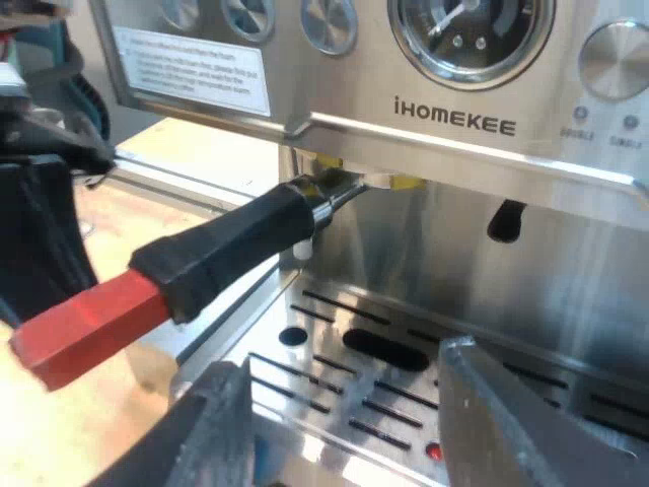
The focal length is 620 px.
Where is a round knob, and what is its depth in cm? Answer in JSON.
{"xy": [614, 56], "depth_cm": 15.8}
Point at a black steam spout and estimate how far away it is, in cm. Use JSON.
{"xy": [505, 218], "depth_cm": 26.7}
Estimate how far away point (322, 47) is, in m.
0.20
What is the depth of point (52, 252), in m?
0.23
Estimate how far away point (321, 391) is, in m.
0.36
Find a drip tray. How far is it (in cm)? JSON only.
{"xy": [335, 375], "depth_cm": 36.4}
